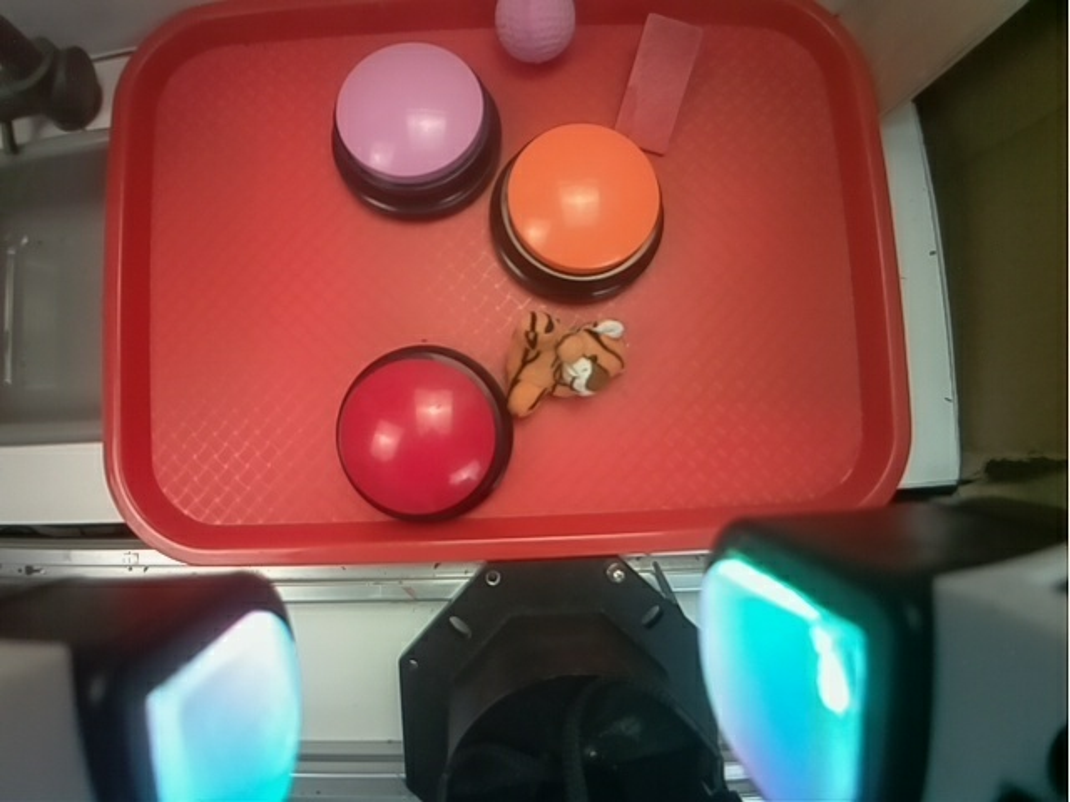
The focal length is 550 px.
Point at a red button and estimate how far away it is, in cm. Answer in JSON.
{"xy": [420, 433], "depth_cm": 24.3}
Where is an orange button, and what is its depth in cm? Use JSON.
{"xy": [579, 204], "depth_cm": 25.2}
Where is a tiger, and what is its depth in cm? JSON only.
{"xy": [565, 361], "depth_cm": 24.9}
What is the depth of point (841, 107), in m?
0.292
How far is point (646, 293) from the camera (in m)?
0.287
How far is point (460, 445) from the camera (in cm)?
24.6
